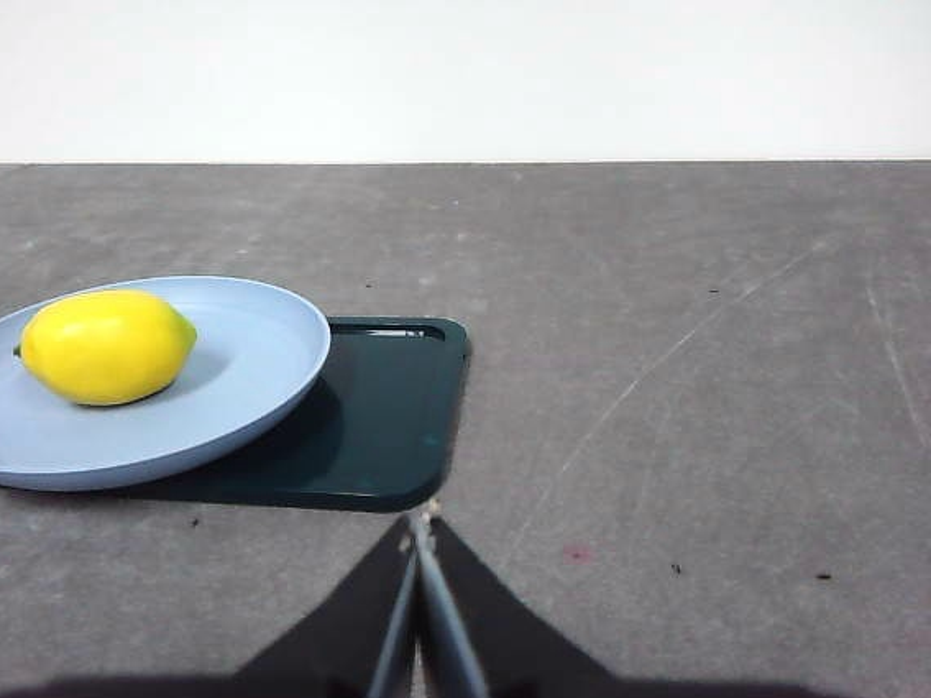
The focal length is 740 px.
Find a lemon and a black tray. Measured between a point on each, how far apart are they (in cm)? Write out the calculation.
Lemon: pixel (104, 345), depth: about 34.6 cm
Black tray: pixel (366, 439), depth: about 35.2 cm
Gap in the image plane: about 12.9 cm
Depth gap = 35.2 - 34.6 = 0.6 cm
Distance = sqrt(gap in the image plane^2 + depth gap^2) = sqrt(12.9^2 + 0.6^2) = 12.9 cm
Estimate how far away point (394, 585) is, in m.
0.100
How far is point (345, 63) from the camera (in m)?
0.720
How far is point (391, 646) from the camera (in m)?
0.090
